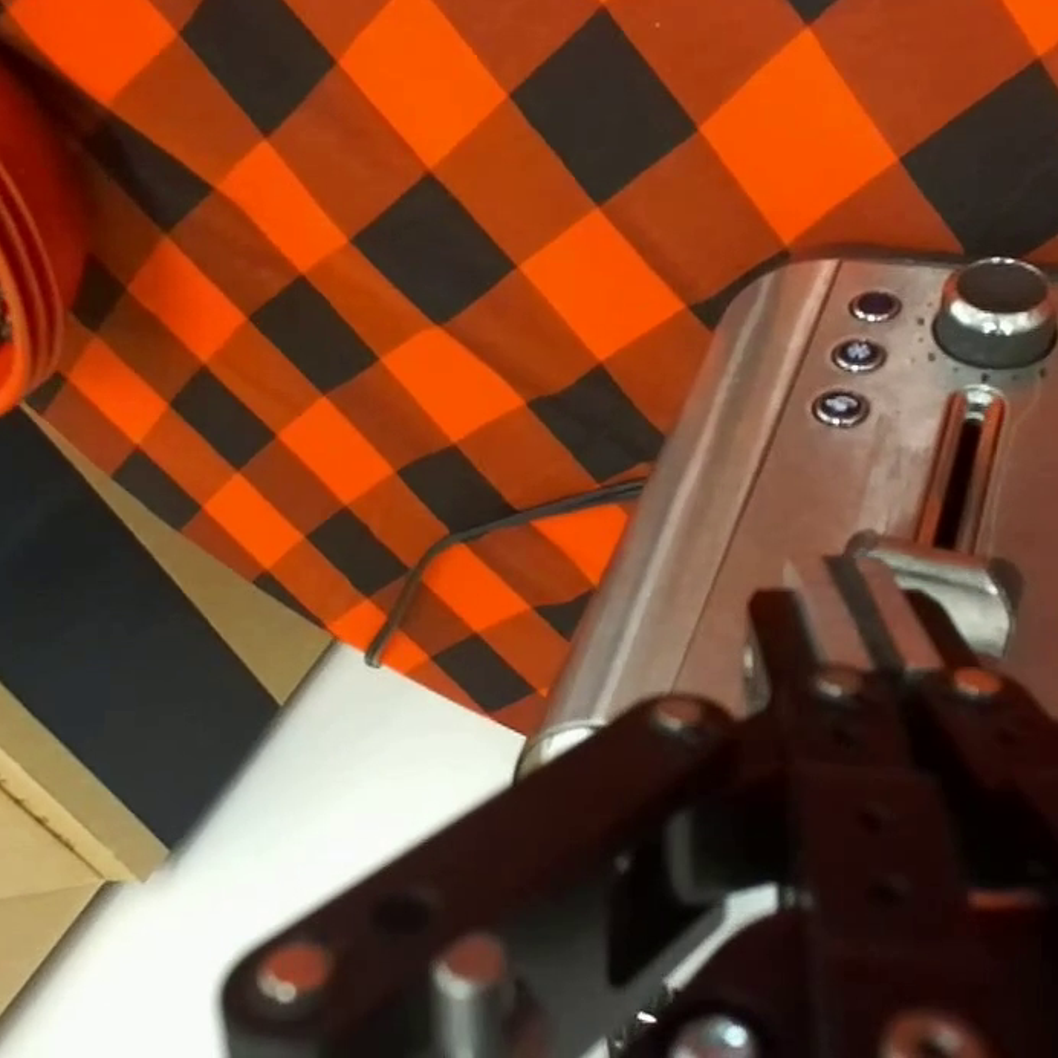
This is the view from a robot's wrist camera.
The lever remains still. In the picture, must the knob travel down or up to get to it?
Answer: down
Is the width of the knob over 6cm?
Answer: nope
